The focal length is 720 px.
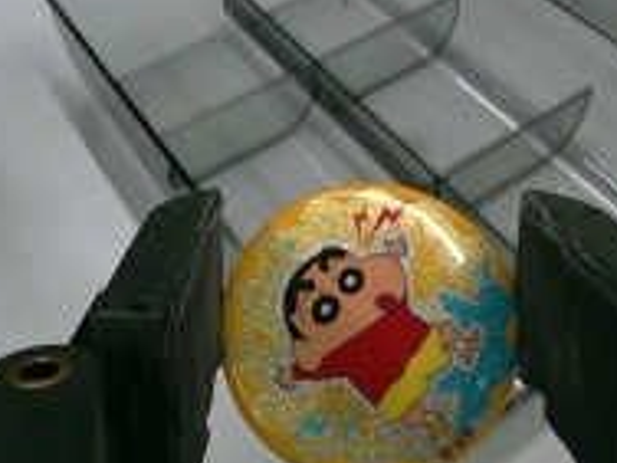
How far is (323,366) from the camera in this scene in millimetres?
86

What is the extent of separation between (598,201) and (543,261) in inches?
5.51

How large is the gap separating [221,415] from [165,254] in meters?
0.11

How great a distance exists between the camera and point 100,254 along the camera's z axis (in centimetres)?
21.4

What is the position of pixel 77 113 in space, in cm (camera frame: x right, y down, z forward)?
(-8.2, -4.2, 25.1)

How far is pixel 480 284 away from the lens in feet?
0.29

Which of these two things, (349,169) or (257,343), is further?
(349,169)

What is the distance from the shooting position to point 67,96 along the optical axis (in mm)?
256

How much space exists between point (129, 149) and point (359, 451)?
176 millimetres

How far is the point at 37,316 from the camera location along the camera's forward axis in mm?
202

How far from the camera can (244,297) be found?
9.0 cm

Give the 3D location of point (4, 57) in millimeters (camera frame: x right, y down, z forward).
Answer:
(-117, -67, 271)

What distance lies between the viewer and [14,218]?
0.22 meters

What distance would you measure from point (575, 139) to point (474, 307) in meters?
0.15

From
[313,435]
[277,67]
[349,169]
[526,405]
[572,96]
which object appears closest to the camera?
[313,435]

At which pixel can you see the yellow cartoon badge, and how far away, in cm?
(369, 336), 8.7 cm

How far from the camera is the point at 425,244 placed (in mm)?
90

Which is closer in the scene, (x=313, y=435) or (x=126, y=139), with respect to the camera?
(x=313, y=435)
